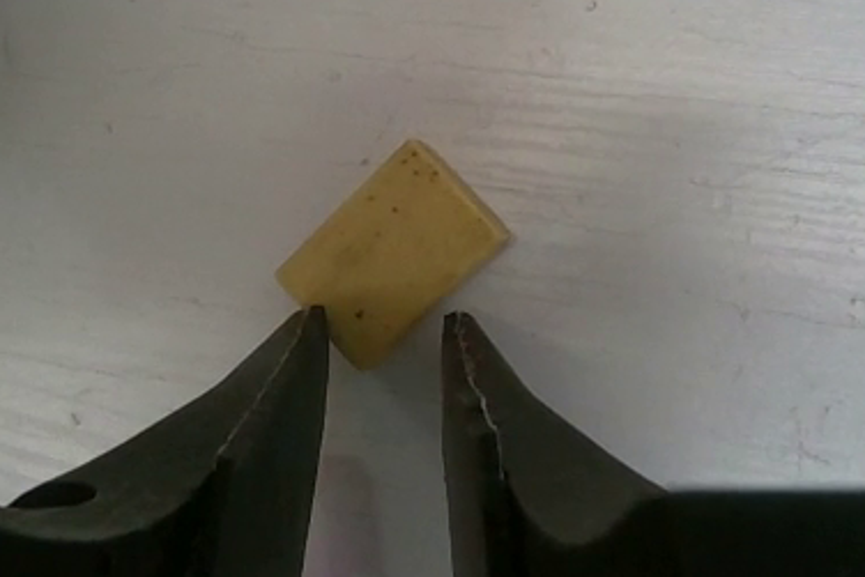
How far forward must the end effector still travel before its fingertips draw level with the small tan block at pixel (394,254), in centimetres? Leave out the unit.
1.2
